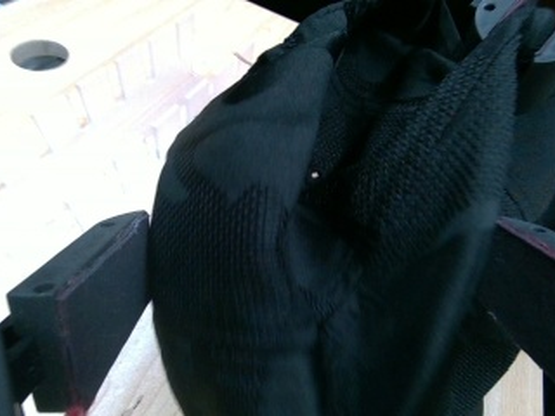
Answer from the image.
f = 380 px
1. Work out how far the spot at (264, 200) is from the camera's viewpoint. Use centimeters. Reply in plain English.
The spot at (264, 200) sits 7.4 centimeters from the camera.
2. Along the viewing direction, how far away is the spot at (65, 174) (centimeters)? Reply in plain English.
The spot at (65, 174) is at a depth of 29.1 centimeters.
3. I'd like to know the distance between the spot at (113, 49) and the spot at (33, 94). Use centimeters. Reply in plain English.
The distance of the spot at (113, 49) from the spot at (33, 94) is about 9.8 centimeters.
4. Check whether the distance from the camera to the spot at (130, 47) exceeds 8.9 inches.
Yes.
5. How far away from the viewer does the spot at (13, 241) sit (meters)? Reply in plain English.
The spot at (13, 241) lies at roughly 0.253 meters from the camera.
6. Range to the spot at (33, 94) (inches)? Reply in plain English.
From the viewpoint of this photo, the spot at (33, 94) is 13.3 inches away.
